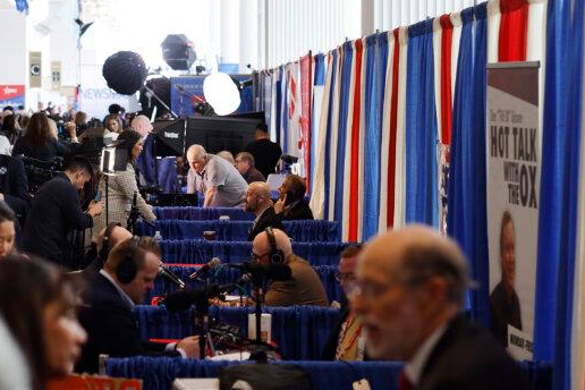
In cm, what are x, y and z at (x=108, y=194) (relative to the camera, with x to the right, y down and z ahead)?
(-128, 0, 990)

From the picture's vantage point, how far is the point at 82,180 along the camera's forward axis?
891 cm

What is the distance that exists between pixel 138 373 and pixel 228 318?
1.61 m

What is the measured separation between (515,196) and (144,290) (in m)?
1.90

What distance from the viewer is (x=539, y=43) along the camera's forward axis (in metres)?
5.10

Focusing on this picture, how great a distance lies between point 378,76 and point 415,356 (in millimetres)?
6120

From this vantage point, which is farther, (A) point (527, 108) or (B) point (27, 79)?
(B) point (27, 79)

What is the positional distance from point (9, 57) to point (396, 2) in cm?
3739

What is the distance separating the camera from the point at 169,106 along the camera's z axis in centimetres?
1982

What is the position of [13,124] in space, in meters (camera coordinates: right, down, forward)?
(-3.12, -0.79, 15.80)

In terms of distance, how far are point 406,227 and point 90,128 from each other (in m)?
14.7

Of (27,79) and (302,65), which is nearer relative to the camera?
(302,65)

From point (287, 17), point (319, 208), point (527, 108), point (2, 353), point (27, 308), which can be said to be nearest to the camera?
point (2, 353)

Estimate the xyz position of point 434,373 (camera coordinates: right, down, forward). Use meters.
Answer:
(0.24, 0.31, 2.45)

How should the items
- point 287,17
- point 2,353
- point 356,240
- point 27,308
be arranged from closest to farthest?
point 2,353
point 27,308
point 356,240
point 287,17

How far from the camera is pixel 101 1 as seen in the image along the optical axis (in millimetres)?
45804

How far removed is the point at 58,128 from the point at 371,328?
2186 centimetres

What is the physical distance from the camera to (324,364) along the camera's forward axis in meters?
5.68

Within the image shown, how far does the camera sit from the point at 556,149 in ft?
15.5

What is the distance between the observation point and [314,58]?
40.6ft

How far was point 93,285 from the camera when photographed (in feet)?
19.1

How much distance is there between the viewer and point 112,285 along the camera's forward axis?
230 inches

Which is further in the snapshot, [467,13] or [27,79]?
[27,79]
